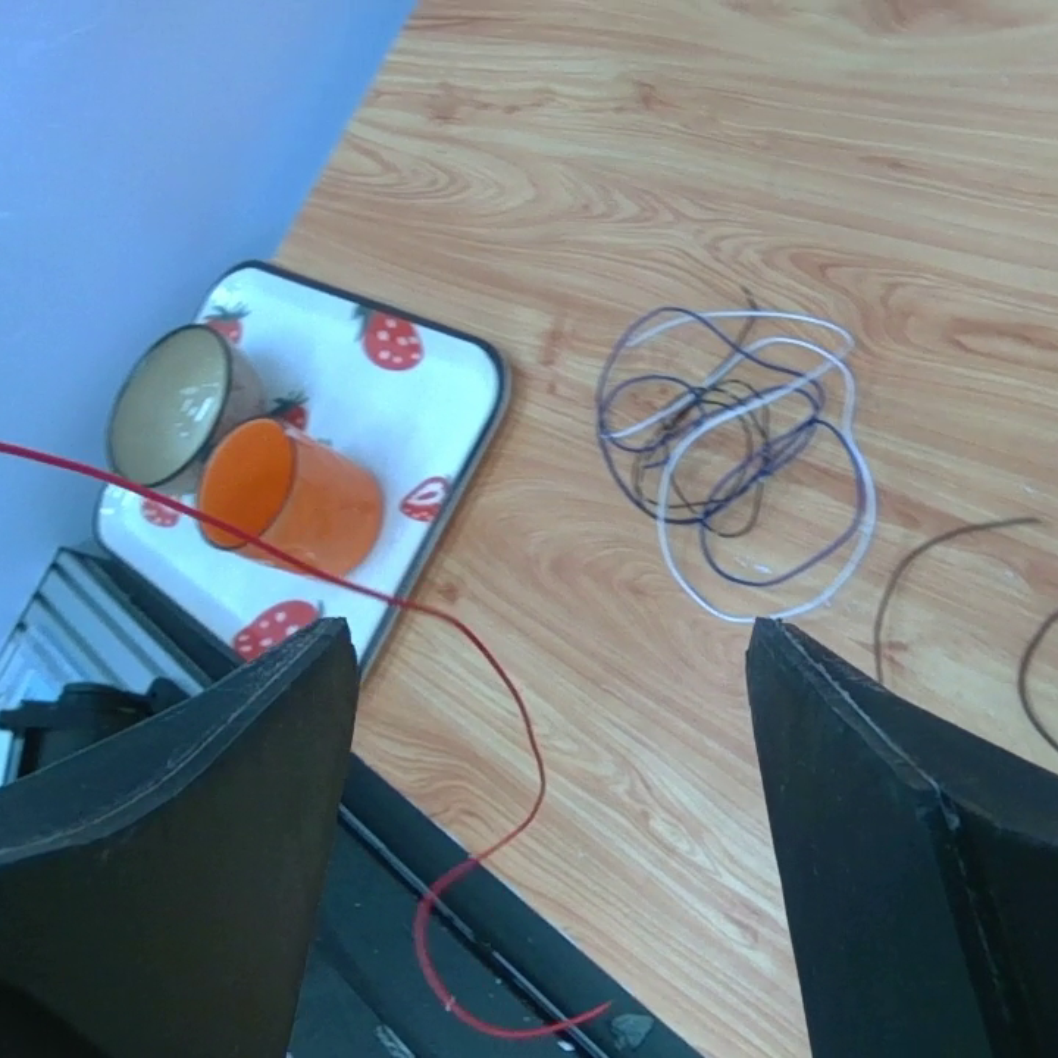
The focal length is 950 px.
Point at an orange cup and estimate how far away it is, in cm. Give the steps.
Position in the image: (306, 526)
Edge pixels: (213, 453), (378, 535)
Span in pixels = √((378 − 213)² + (535 − 453)²) = 184 px
True span ≈ 11.8 cm
Distance from the camera = focal length × true span / span in pixels = 950 × 11.8 / 184 = 60.9 cm
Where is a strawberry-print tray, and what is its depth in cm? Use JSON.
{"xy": [384, 384], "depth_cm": 66.8}
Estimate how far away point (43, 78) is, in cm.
67.9
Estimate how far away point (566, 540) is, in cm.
55.0
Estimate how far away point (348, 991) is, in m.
0.530
